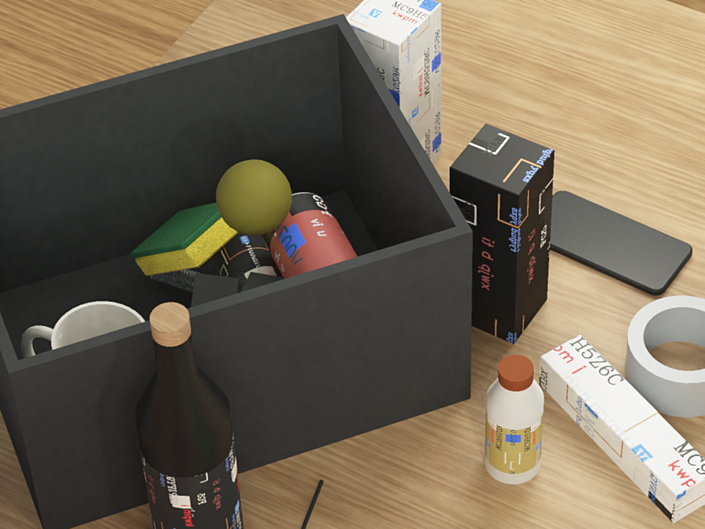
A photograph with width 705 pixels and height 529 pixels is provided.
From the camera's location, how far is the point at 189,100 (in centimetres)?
202.7

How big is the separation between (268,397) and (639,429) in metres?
0.324

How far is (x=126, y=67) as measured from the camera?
3.545m

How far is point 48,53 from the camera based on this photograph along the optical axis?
3.573 meters

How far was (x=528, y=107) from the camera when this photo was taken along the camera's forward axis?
2265 mm

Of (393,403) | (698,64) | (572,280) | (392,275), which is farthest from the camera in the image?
(698,64)

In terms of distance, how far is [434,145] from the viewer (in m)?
2.198

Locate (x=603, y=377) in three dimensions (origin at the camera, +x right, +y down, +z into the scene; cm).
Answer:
(22.3, 10.0, 196.7)

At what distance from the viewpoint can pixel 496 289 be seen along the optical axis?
79.03 inches

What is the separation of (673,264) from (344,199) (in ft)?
1.078

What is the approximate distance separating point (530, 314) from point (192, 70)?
1.264ft

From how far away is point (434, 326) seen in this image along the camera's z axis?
1.915m

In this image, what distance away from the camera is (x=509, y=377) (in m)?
1.856

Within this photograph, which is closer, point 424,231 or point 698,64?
point 424,231

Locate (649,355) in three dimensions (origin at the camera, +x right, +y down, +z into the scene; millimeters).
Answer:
(265, 81, 1973)

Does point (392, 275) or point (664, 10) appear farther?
point (664, 10)

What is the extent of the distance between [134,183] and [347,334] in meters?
0.311
